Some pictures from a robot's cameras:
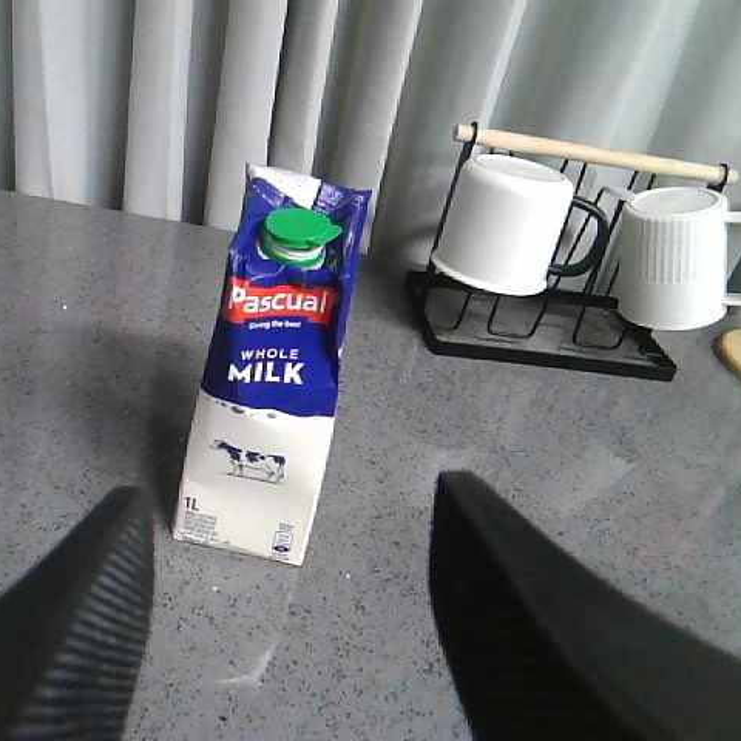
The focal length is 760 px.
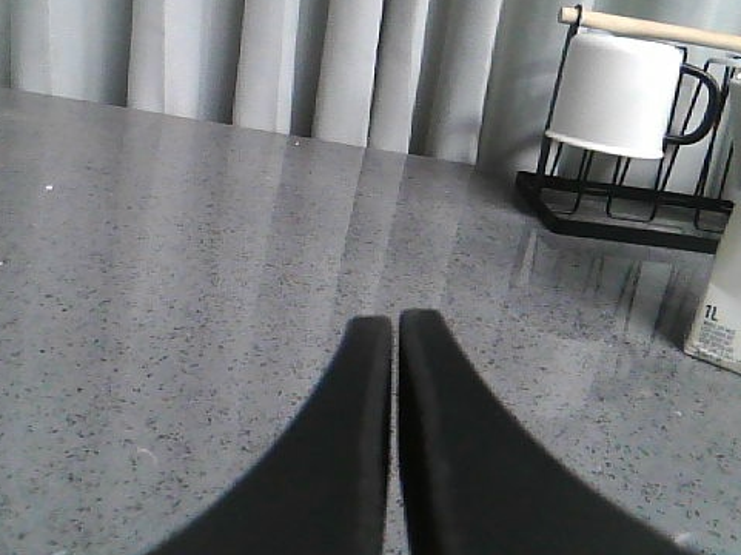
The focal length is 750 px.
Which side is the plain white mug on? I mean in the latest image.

right

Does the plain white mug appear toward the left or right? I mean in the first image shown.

right

